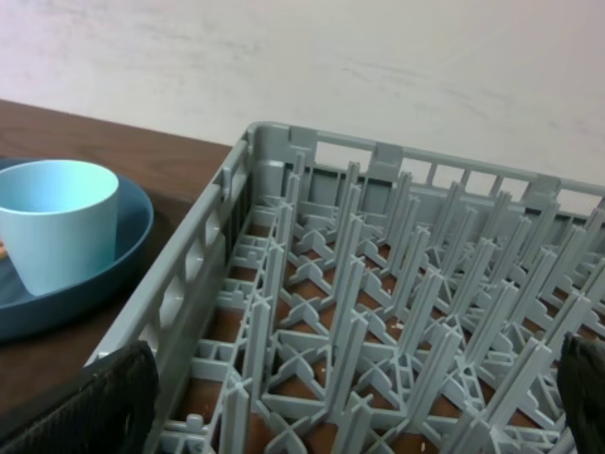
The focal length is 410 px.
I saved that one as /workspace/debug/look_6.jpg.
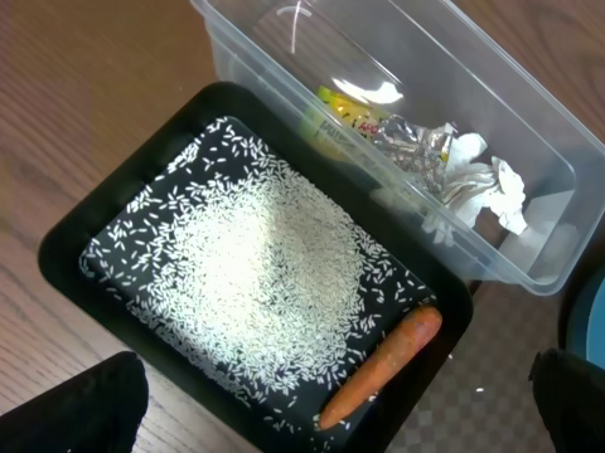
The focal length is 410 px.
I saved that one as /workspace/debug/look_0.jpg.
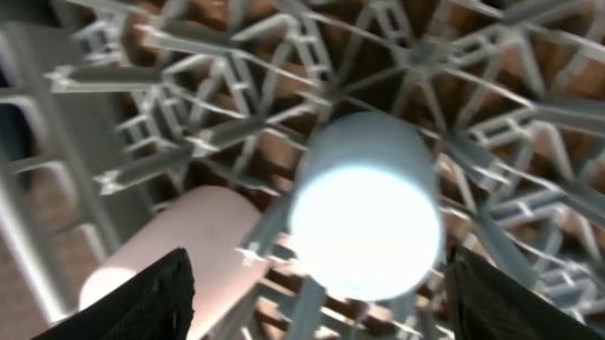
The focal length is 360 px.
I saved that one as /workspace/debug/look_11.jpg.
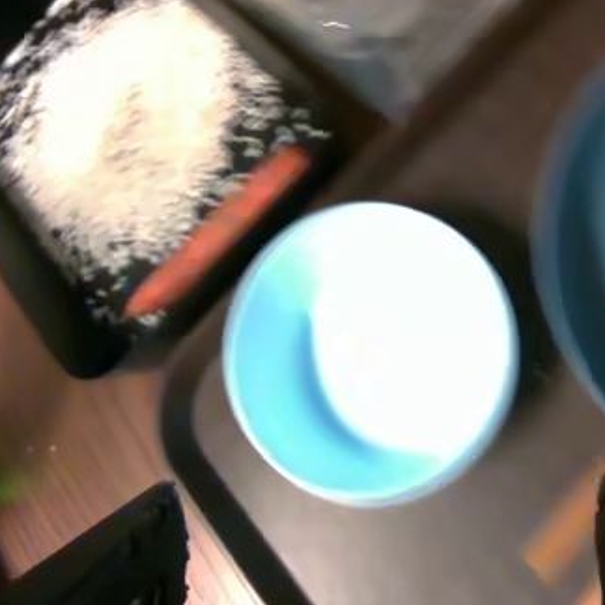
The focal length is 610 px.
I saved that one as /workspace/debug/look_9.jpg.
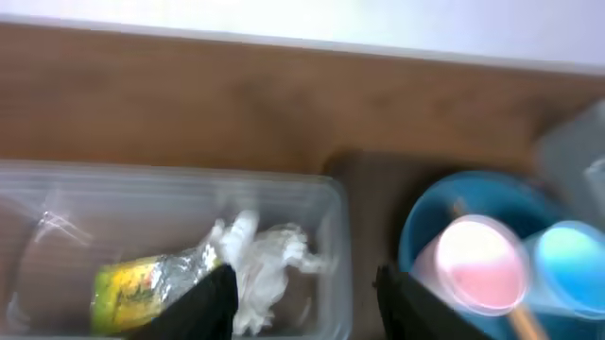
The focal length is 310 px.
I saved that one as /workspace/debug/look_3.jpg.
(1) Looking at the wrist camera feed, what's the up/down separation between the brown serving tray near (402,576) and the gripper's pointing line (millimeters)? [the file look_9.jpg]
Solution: Jog 147 mm down.
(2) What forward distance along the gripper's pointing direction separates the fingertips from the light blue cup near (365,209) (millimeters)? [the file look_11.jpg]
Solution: It's 44 mm.
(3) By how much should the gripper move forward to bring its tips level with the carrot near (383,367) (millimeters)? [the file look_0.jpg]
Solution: That'd be 165 mm.
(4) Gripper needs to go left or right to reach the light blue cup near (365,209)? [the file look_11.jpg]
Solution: It's right for the light blue cup near (365,209).
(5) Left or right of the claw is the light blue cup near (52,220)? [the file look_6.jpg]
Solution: From what I can see, left.
